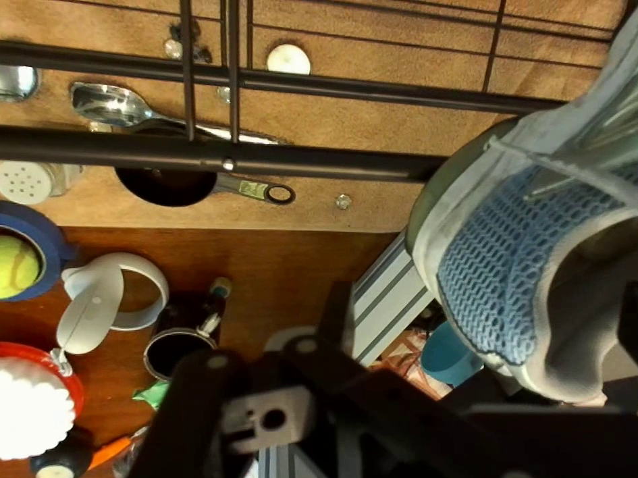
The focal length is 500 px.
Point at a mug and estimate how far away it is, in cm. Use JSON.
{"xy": [185, 335], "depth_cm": 53.4}
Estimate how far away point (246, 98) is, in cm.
49.7
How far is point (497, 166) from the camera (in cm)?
21.1
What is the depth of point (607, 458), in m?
0.084
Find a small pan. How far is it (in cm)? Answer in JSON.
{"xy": [167, 188], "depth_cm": 50.8}
